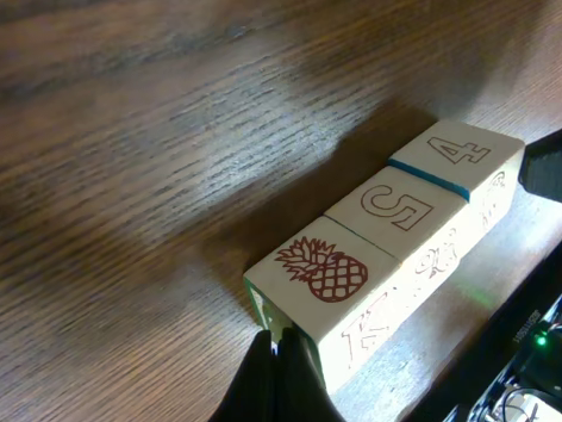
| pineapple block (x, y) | (322, 271) |
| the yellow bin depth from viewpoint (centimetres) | Not in this picture. |
